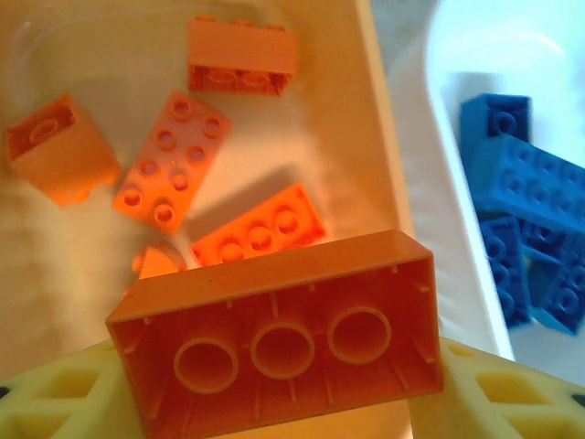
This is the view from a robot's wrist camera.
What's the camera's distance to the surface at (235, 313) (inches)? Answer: ~2.9 inches.
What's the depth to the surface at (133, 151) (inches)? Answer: ~6.8 inches.
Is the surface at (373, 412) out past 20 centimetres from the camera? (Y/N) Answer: N.
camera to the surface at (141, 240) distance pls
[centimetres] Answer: ~17.6 centimetres.
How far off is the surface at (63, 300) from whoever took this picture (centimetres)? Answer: ~16.6 centimetres.
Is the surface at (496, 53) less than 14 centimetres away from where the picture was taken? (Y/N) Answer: N.
